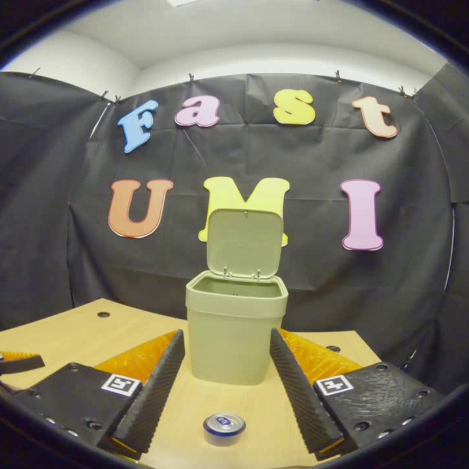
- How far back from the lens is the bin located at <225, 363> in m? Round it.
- Approximately 0.38 m
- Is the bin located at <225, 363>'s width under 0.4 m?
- Yes
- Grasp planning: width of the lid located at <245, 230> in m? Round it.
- Approximately 0.19 m
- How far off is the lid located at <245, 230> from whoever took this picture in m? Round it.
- Approximately 0.52 m
